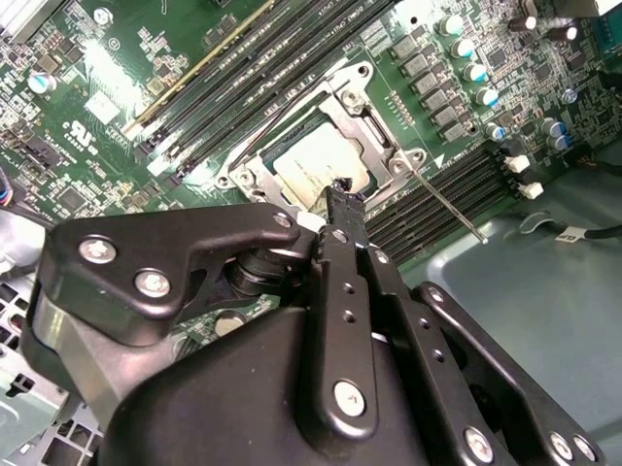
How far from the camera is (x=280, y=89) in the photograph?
192 millimetres

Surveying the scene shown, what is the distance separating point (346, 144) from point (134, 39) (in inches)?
4.47

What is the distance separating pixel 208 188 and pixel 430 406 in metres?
0.174

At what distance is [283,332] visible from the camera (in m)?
0.082

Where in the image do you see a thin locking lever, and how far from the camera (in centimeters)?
(449, 206), 22.6 centimeters

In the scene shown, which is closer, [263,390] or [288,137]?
[263,390]

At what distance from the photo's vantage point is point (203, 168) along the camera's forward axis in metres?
0.210

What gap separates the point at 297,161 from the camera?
205mm

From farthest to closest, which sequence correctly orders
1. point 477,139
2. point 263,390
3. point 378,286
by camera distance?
point 477,139
point 378,286
point 263,390

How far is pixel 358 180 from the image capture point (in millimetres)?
211

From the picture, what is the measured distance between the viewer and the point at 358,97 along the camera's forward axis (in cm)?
19.2

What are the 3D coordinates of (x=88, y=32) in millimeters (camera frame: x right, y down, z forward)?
(-103, -93, 177)

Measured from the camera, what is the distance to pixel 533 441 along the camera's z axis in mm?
81

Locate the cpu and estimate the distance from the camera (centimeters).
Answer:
(313, 160), 20.5 centimeters

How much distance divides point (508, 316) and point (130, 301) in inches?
7.01

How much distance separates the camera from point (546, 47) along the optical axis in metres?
0.192

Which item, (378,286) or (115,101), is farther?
(115,101)

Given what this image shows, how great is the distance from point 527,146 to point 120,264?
0.221m

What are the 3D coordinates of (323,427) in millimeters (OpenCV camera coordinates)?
(2, 31, 60)
